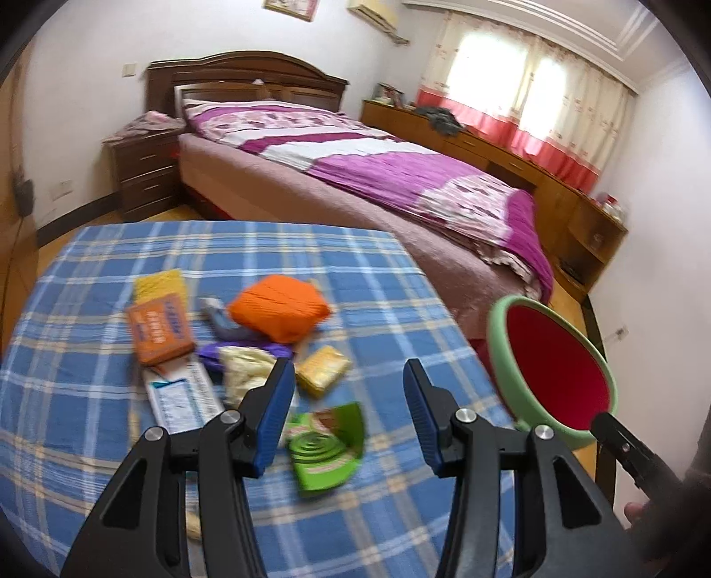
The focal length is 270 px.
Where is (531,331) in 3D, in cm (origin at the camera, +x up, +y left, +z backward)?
(-6.2, -30.1, -38.5)

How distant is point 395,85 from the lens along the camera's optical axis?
284.4 cm

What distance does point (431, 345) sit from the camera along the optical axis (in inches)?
11.39

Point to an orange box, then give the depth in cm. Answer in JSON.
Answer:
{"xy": [158, 329], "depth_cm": 16.4}

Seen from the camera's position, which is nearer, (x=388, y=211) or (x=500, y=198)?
(x=388, y=211)

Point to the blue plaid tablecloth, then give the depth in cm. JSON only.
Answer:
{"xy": [365, 276], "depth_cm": 35.7}

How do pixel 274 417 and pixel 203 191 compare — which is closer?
pixel 274 417

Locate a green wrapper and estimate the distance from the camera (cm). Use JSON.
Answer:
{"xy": [327, 445], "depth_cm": 17.5}

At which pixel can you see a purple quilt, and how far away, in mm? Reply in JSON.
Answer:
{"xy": [400, 178], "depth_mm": 886}

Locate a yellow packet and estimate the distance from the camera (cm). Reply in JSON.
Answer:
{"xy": [322, 369], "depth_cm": 21.5}

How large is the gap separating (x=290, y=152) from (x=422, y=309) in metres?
0.967

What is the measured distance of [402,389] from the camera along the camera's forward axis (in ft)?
0.777

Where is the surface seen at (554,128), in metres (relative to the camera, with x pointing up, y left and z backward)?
(1.876, -2.287, -2.011)

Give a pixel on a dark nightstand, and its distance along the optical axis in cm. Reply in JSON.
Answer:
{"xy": [142, 174], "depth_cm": 110.5}

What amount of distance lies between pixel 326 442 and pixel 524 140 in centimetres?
345.7

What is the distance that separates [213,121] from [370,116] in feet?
7.643

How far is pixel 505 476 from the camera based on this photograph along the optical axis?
7.08 inches

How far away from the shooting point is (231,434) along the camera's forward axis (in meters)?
0.067

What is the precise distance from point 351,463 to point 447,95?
3.692 m

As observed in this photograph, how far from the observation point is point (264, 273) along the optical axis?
1.027 feet

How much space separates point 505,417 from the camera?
0.756 ft

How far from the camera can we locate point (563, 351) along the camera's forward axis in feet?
1.171

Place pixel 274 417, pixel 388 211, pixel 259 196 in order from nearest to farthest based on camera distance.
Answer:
1. pixel 274 417
2. pixel 388 211
3. pixel 259 196
